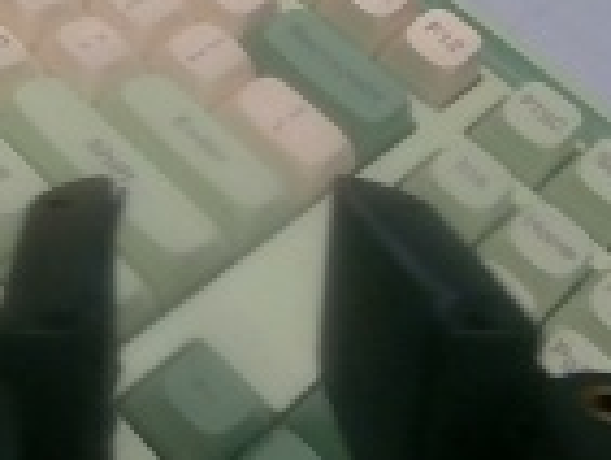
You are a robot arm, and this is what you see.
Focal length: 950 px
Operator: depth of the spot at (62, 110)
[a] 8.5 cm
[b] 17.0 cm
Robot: [b]
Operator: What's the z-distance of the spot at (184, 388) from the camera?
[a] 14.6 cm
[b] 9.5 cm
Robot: [a]
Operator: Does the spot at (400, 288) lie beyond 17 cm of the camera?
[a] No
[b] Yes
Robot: [a]
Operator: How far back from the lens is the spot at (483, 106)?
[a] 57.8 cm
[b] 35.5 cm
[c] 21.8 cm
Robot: [c]
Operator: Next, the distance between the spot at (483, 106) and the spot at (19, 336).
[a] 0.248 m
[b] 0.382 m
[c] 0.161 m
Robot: [c]
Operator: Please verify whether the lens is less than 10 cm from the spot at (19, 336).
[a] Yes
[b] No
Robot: [a]
